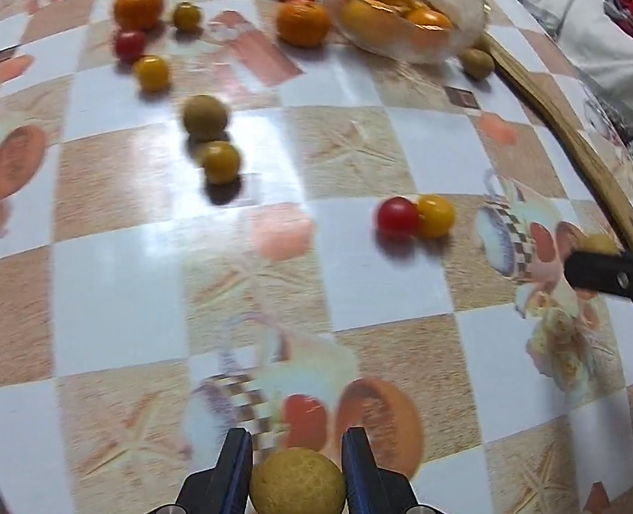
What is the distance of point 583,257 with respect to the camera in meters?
0.155

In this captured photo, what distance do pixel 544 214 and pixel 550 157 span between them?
5.9 cm

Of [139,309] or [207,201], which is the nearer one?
[139,309]

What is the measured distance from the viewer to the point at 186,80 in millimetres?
222

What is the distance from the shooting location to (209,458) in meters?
0.143

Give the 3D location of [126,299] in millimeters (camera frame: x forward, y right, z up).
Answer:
(164, -83, -16)

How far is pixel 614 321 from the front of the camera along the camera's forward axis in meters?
0.211

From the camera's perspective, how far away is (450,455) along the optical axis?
0.161m

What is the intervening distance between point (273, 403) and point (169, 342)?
51 mm

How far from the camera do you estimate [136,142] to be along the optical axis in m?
0.198

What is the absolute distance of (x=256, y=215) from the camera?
0.626 feet

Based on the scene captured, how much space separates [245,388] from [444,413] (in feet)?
0.297

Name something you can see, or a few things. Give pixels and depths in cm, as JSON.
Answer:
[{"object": "tan round fruit", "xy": [297, 501], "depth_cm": 8.7}]

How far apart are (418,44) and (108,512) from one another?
0.987 ft

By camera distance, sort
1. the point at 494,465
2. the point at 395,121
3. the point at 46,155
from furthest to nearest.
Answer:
1. the point at 395,121
2. the point at 46,155
3. the point at 494,465

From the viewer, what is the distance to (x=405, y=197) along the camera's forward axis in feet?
0.691

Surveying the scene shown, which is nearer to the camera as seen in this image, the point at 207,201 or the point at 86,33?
the point at 207,201

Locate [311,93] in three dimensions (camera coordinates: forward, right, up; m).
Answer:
(0.231, -0.002, 0.100)
